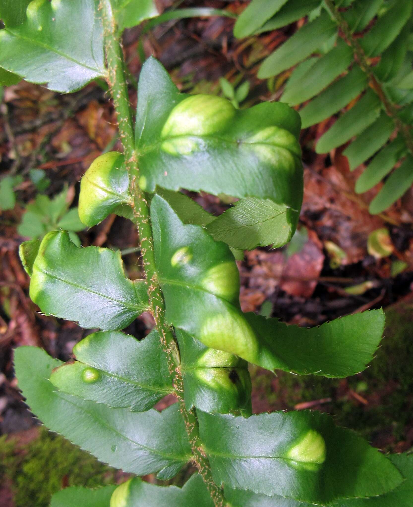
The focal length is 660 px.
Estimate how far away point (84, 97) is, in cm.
32.2
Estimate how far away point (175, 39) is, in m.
0.32
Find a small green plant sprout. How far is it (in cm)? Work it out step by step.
Pixel: (50, 217)
Opposite edges: (22, 219), (78, 215)
Apparent size = sqrt((78 - 22)**2 + (219 - 215)**2) = 56 px
Physical size ~ 2.3 cm
Depth = focal length * physical size / apparent size = 660 * 2.3 / 56 = 27.1 cm
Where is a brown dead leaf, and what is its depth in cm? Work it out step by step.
Pixel: (304, 268)
Opposite edges: (292, 295), (316, 235)
Apparent size = sqrt((316 - 292)**2 + (295 - 235)**2) = 65 px
Physical size ~ 2.6 cm
Depth = focal length * physical size / apparent size = 660 * 2.6 / 65 = 26.4 cm
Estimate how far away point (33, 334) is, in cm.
28.1
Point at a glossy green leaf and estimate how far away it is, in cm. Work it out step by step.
Pixel: (224, 319)
Opposite edges: (155, 254), (358, 371)
Apparent size = sqrt((358 - 155)**2 + (371 - 254)**2) = 234 px
Physical size ~ 5.2 cm
Depth = focal length * physical size / apparent size = 660 * 5.2 / 234 = 14.7 cm
